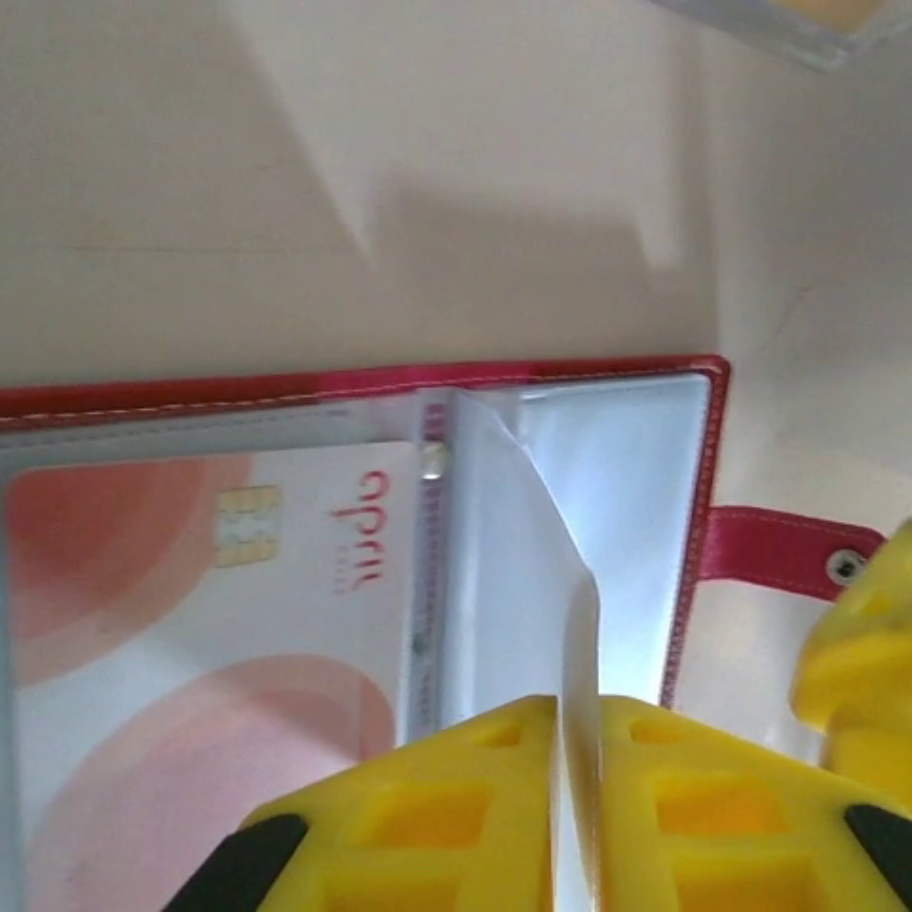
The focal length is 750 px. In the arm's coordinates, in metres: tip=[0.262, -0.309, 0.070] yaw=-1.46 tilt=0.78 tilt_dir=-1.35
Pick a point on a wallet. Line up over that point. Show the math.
Wallet: at (234, 588)
Going straight down, the gripper lands at: (381, 597)
Error right in the image ≈ -0.022 m
Error up in the image ≈ 0.011 m
Image right, in the arm's axes = (cos(yaw), sin(yaw)) = (cos(-1.46), sin(-1.46)) = (0.111, -0.994)
Image up, in the arm's axes = (-sin(yaw), cos(yaw)) = (0.994, 0.111)
Move = error right * image right + error up * image up = -0.022 * (0.111, -0.994) + 0.011 * (0.994, 0.111) = (0.008, 0.023) m
New position = tip + move = (0.262, -0.309) + (0.008, 0.023) = (0.270, -0.286) m
Length of the move = sqrt(0.008^2 + 0.023^2) = 0.024 m
Lined up before the move (within 0.02 m)? 0.024 >= 0.02, so no
